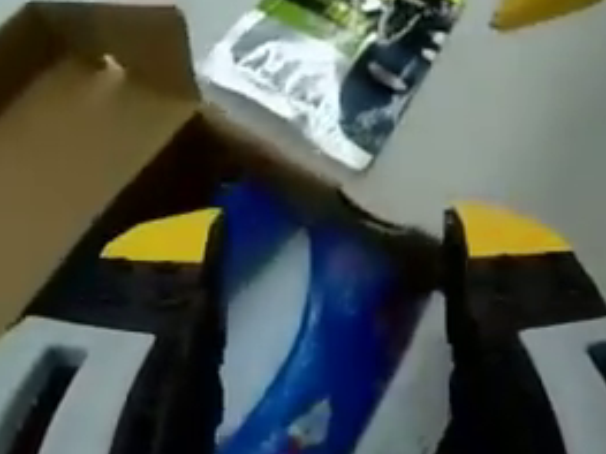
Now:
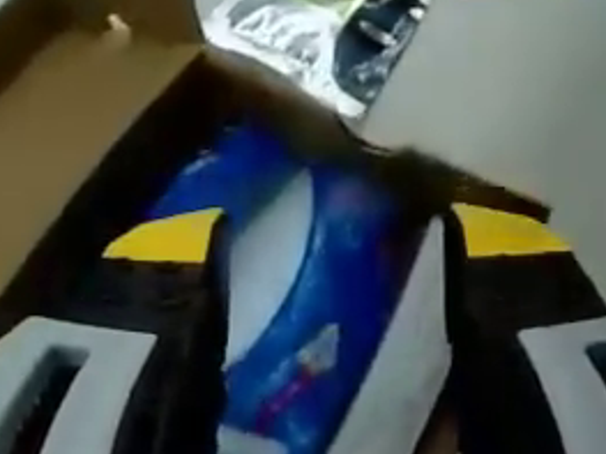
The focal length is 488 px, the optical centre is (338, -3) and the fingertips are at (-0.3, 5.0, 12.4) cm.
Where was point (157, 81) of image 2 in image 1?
[152, 142]
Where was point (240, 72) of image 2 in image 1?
[238, 135]
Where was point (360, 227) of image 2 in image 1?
[357, 294]
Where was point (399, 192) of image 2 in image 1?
[398, 257]
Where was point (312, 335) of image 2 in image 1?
[303, 410]
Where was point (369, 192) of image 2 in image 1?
[368, 259]
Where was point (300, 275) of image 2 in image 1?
[294, 351]
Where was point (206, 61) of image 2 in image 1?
[202, 121]
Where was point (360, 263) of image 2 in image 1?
[356, 332]
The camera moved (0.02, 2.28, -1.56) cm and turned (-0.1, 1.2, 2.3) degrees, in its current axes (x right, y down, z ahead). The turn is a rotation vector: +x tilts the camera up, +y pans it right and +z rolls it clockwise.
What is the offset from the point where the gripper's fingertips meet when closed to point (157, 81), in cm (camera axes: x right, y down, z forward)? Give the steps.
In image 1: (152, 142)
Lens distortion: too large to triangulate
Depth ≈ 18.4 cm
Right of the camera ≈ -7.2 cm
Down from the camera ≈ 3.4 cm
Offset = (right, down, depth) - fingertips = (-7.2, 3.4, 18.4) - (-0.3, 5.0, 12.4) = (-6.9, -1.6, 6.0) cm
Between the fingers? no
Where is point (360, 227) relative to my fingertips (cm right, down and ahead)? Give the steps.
In image 1: (357, 294)
Lens distortion: too large to triangulate
Depth ≈ 17.3 cm
Right of the camera ≈ 0.9 cm
Down from the camera ≈ 8.8 cm
Offset = (right, down, depth) - fingertips = (0.9, 8.8, 17.3) - (-0.3, 5.0, 12.4) = (1.2, 3.8, 4.9) cm
Between the fingers? no
